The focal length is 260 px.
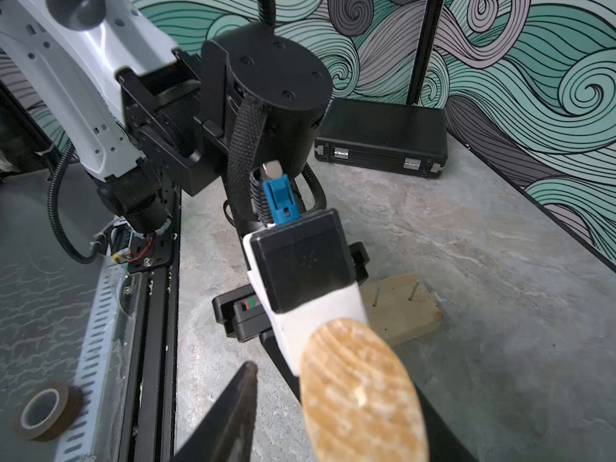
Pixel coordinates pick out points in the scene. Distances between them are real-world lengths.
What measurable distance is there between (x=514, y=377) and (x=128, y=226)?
66.4cm

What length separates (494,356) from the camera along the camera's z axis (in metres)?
0.361

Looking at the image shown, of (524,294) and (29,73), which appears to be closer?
(29,73)

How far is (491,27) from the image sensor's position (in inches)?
23.00

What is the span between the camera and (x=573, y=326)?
1.254 feet

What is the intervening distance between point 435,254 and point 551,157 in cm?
33.0

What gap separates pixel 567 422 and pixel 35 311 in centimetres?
76.7

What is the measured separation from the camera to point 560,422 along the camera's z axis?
0.311 metres

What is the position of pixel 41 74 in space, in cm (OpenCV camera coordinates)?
(-28.6, -15.6, 28.5)

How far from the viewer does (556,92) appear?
49.1 cm

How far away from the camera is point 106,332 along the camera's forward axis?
0.397 metres

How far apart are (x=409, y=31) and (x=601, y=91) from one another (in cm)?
46.0

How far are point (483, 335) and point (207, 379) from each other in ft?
1.313

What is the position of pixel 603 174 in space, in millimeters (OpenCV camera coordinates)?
(533, -95, 451)

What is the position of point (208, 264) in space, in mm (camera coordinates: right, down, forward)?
(-180, 56, 474)

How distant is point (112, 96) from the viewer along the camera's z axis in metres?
0.207

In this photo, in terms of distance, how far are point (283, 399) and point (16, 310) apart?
17.71 inches

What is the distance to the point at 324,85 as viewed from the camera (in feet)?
0.492

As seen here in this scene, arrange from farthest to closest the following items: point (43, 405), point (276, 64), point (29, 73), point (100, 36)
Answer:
1. point (43, 405)
2. point (29, 73)
3. point (100, 36)
4. point (276, 64)

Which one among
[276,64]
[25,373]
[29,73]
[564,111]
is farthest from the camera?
[564,111]

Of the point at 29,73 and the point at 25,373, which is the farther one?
the point at 25,373

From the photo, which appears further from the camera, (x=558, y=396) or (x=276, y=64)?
(x=558, y=396)

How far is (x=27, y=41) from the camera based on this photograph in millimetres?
266
